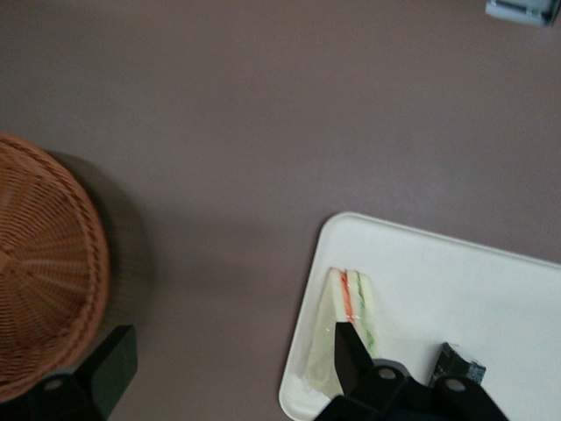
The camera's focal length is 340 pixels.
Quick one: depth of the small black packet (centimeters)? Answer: 38 cm.
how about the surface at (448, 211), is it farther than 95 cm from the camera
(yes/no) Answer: No.
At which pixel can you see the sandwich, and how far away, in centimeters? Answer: (348, 303), 41 cm
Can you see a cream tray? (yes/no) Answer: Yes.
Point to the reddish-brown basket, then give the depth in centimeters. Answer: (44, 273), 40 cm
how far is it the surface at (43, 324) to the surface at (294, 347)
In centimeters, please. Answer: 30 cm.
